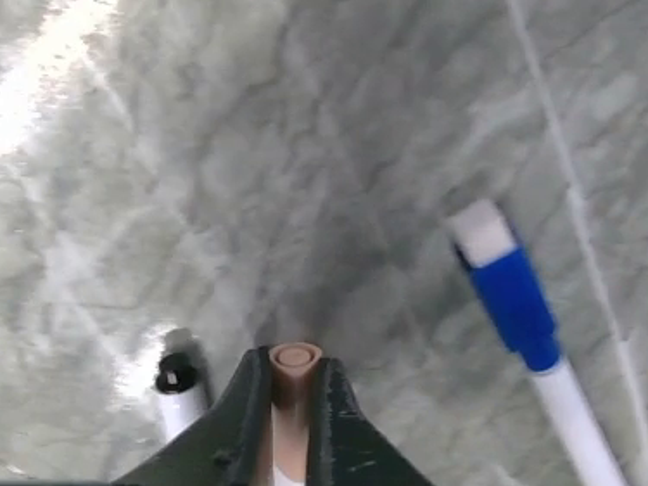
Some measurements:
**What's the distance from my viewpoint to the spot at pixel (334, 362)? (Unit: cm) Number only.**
13.6

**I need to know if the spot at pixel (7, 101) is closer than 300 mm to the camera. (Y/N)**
Y

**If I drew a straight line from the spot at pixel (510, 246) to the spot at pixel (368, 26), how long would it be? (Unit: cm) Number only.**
4.9

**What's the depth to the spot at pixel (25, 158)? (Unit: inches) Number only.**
5.1

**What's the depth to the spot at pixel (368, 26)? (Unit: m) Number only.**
0.124

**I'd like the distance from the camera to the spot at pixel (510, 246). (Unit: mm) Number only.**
130

